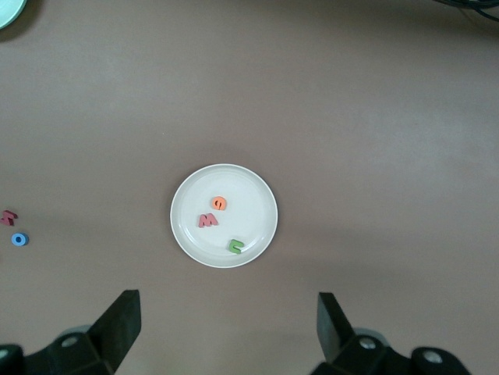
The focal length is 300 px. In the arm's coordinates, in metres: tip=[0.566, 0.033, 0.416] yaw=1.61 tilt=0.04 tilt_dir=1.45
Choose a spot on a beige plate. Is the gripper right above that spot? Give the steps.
Beige plate: at (249, 191)
Spot straight below the gripper: (234, 193)
Gap right in the image ≈ 0.029 m
Gap up in the image ≈ 0.004 m
Image right, in the arm's axes = (cos(yaw), sin(yaw)) = (cos(1.61), sin(1.61)) = (-0.039, 0.999)
Image up, in the arm's axes = (-sin(yaw), cos(yaw)) = (-0.999, -0.039)
Move = gap right × image right + gap up × image up = 0.029 × (-0.039, 0.999) + 0.004 × (-0.999, -0.039) = (-0.005, 0.029) m
New position = tip + move = (0.566, 0.033) + (-0.005, 0.029) = (0.561, 0.062) m
Distance to move = √((-0.005)² + 0.029²) = 0.029 m
Lined up (within 0.02 m)? 0.029 ≥ 0.02, so no
